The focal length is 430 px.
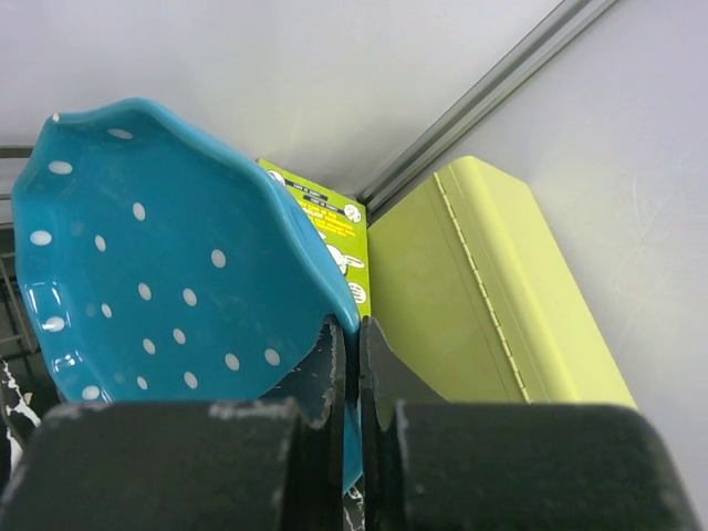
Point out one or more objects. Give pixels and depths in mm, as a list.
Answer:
- blue plate (166, 254): 181 mm

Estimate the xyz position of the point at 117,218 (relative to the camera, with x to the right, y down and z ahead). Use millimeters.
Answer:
(-104, -22, 186)

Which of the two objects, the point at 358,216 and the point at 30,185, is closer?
the point at 30,185

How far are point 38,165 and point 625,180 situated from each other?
0.46 meters

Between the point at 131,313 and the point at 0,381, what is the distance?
170 mm

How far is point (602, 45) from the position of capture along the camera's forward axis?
0.40 metres

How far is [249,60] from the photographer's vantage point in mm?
295

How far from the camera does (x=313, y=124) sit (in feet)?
1.33

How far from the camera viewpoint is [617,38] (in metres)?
0.39

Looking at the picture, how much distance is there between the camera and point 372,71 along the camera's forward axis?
368mm

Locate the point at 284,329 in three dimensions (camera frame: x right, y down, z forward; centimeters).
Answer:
(-2.7, 2.2, 16.2)

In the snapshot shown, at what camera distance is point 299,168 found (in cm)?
46.9

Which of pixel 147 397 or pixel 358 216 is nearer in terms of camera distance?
pixel 147 397

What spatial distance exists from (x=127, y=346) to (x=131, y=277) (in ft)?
0.12

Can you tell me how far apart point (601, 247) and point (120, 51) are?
44.2cm

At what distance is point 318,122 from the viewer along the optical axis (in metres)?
0.40

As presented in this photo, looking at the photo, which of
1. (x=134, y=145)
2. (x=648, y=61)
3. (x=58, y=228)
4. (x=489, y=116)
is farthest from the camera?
(x=489, y=116)

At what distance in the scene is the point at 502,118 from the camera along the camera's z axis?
48.1cm
